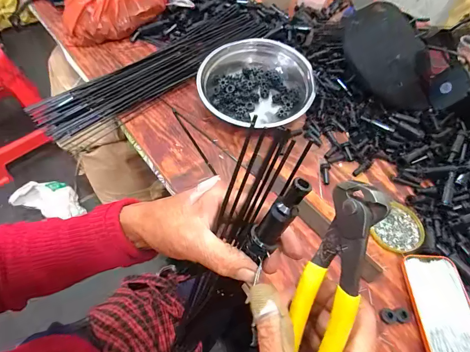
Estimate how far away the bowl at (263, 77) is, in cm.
58.2
